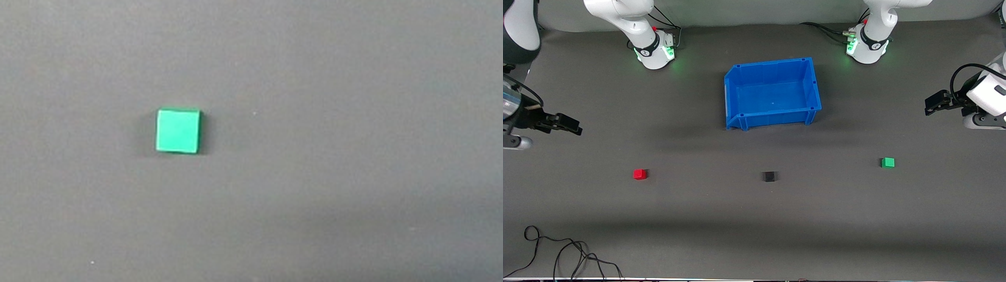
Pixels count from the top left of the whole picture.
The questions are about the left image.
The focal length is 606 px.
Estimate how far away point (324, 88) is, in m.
0.546
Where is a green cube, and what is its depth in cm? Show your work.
Location: (179, 133)
Opposite edges: (178, 153), (181, 108)
Span in the image = √((181 − 178)² + (153 − 108)²) = 45 px
True span ≈ 3.9 cm
Depth = focal length × true span / span in the image = 606 × 3.9 / 45 = 52.5 cm
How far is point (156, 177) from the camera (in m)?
0.569
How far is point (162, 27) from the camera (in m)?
0.536
